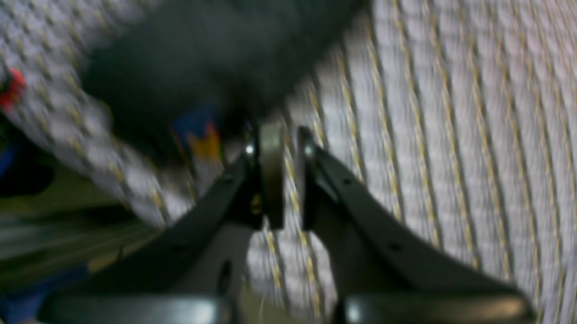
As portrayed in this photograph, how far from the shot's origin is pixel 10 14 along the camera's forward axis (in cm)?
20.9

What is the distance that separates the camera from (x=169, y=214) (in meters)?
0.194

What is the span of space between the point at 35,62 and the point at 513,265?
0.431 metres

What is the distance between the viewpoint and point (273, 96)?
19.3 centimetres

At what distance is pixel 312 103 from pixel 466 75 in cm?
13.3

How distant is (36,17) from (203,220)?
281 millimetres

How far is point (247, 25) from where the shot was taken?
172mm

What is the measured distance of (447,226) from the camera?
7.83 inches

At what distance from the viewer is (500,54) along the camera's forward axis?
0.211 meters

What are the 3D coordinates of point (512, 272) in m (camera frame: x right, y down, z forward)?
(0.181, 0.089, 0.197)

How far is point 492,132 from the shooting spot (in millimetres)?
204

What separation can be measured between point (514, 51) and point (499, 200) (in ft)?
0.430

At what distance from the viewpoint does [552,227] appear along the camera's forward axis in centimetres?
19.9

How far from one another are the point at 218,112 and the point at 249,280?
130 millimetres

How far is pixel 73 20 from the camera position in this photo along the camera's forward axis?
211 mm

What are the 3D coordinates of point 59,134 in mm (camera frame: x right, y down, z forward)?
(-187, -23, 199)

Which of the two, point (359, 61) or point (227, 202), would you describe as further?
point (359, 61)

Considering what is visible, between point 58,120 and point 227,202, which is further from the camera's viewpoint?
point 58,120

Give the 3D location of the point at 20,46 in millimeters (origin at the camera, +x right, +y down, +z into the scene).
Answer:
(-230, -100, 207)

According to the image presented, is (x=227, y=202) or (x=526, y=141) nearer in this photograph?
(x=227, y=202)

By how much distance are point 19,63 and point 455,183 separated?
0.379m
